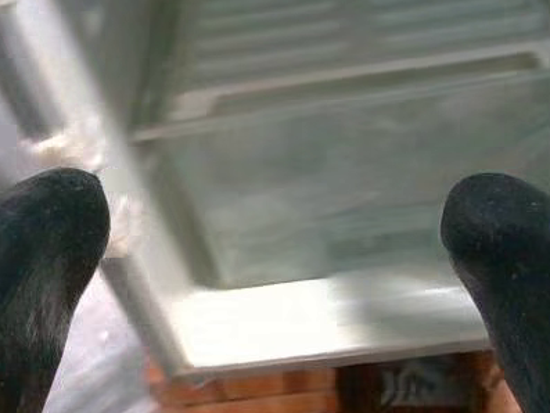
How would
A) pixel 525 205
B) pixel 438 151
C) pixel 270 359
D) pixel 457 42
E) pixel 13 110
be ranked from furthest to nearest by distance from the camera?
pixel 270 359
pixel 438 151
pixel 457 42
pixel 13 110
pixel 525 205

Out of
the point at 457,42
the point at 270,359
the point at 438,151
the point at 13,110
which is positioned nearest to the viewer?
the point at 13,110

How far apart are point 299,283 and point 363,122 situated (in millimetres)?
212

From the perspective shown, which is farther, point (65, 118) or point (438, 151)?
point (438, 151)

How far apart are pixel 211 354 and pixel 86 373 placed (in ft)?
1.235

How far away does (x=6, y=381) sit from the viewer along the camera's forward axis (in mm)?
67

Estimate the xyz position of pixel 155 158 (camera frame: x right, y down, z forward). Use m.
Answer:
(-0.101, -0.041, 0.467)

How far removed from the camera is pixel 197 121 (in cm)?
44.3

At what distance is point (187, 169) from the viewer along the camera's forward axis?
0.477m

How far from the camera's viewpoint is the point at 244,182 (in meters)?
0.495

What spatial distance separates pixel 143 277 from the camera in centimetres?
45.2

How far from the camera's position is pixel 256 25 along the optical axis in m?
0.489

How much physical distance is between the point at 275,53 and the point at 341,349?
28.5 centimetres

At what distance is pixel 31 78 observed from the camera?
1.012 ft

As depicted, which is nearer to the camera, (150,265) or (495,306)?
(495,306)

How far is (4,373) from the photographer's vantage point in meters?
0.067

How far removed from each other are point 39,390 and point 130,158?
1.219 ft

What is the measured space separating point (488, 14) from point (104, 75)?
11.89 inches

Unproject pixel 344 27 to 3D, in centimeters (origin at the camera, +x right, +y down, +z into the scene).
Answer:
(5.7, -15.1, 46.6)

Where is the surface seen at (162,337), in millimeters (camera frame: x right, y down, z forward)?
(-103, 118, 513)

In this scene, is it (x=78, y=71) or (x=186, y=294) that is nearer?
(x=78, y=71)

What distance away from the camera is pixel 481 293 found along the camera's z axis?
0.309 ft

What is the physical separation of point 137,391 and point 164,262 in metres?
0.393
